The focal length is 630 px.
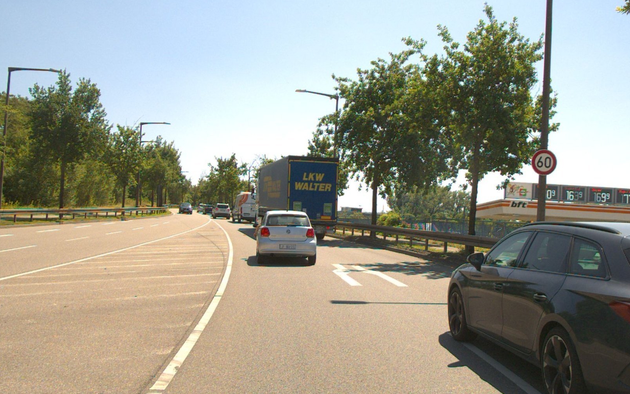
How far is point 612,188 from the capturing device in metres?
39.3

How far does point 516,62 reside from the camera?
18.9m

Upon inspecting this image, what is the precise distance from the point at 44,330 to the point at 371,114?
23.9 meters

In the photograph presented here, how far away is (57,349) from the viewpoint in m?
6.70

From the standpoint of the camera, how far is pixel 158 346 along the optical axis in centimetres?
688

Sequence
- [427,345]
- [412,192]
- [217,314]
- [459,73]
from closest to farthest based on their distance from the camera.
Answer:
[427,345] < [217,314] < [459,73] < [412,192]

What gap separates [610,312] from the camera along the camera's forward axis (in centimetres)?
440

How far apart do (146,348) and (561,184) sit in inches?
1458

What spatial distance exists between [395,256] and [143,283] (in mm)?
11207

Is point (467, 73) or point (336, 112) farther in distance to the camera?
point (336, 112)

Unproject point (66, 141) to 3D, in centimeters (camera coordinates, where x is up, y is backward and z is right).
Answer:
(355, -4240, -1663)

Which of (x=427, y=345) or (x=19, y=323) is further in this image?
(x=19, y=323)

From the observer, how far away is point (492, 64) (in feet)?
67.0

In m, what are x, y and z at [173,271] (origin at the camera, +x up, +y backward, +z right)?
(-1.68, -14.89, -3.35)

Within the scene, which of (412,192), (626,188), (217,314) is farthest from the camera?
(626,188)

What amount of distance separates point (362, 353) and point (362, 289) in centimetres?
565

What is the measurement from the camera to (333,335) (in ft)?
25.2

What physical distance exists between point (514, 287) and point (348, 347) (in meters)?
2.03

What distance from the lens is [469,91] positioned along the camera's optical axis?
798 inches

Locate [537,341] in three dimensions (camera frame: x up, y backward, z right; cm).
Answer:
(-117, -534, 189)

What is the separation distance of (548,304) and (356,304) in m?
5.29

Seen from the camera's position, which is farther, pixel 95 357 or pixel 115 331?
pixel 115 331

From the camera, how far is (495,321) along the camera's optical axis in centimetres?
646
